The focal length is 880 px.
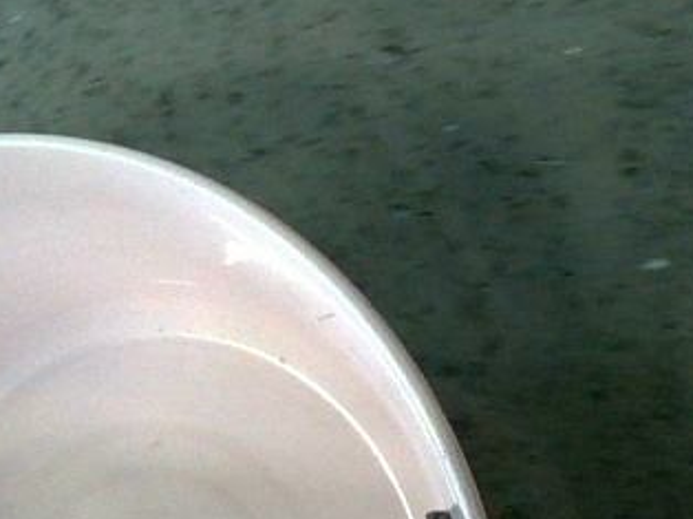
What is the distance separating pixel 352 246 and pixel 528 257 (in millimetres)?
32

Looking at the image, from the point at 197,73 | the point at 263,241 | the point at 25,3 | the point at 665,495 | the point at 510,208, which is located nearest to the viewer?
the point at 263,241

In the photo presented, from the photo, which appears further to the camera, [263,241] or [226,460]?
[226,460]

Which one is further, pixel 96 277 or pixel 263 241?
pixel 96 277

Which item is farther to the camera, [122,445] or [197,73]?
[197,73]

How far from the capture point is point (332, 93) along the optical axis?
6.76 inches

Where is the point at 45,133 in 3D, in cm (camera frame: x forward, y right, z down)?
(19.1, -6.3, -2.6)

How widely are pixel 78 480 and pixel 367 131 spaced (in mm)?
79

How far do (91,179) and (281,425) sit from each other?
4.6 centimetres

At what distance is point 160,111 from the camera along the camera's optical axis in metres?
0.183

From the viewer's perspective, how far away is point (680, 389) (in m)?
0.132

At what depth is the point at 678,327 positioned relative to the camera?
0.135 metres

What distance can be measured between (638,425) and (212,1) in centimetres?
12.2

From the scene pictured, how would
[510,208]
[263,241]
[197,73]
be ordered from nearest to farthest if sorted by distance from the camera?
[263,241] < [510,208] < [197,73]

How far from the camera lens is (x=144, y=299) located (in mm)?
135

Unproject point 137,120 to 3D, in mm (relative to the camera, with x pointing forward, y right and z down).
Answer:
(184, -42, -28)

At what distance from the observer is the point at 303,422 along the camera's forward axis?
129 mm

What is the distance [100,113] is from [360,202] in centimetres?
6.3

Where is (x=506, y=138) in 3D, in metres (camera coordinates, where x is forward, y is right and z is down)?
(0.156, 0.028, -0.021)

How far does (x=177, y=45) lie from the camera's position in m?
0.188

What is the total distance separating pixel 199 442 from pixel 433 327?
43 mm

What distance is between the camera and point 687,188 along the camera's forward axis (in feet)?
0.468

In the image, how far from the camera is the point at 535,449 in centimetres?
13.5
